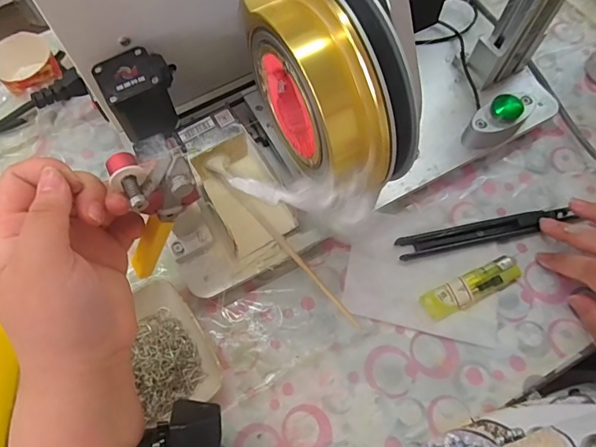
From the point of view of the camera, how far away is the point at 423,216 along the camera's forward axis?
14.56 inches

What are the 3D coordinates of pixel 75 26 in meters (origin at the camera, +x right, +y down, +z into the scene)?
(-0.149, -0.132, 0.279)

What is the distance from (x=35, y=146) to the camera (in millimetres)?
392

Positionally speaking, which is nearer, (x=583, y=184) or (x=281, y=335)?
(x=281, y=335)

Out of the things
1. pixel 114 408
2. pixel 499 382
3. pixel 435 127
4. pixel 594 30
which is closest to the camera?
pixel 114 408

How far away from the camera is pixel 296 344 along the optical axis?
33.2 cm

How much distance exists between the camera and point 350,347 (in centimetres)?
33.0

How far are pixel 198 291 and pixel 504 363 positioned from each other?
0.744 ft

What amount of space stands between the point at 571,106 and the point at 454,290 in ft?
0.724

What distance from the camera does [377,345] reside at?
1.087 ft

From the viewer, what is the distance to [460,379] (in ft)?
1.066

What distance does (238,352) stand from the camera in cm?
32.9

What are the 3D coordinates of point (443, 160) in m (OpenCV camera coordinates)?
(0.118, -0.052, 0.367)

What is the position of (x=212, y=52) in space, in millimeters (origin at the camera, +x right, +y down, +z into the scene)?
(-70, -141, 351)

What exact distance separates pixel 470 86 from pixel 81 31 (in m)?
0.314

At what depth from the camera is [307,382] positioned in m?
0.322

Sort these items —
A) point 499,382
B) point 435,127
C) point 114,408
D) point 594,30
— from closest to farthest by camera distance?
point 114,408 < point 499,382 < point 435,127 < point 594,30

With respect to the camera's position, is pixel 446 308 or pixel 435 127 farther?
pixel 435 127

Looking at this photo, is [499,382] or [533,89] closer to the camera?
[499,382]

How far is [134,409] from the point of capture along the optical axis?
240 mm

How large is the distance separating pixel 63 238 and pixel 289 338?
18.6 cm

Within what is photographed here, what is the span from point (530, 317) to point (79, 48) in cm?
37.8

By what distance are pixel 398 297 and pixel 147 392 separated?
0.640ft
